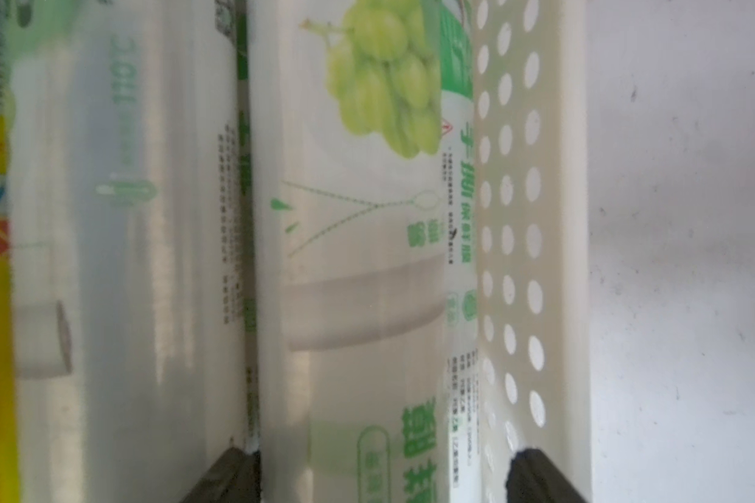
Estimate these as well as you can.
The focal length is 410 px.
Could you work out how far sideways the hand needs to shift to line up with the grape-print roll at 359,255, in inches?
Answer:
0.2 inches left
Measured only along the gripper's pointing direction, how far away from the fingertips is the grape-print roll at 359,255, in inches?
Answer:
0.5 inches
How far above or below the gripper's pointing line does the grape-print roll at 359,255 sit in the in-hand camera?
[a] 1.8 inches down
[b] 1.8 inches up
Answer:
b
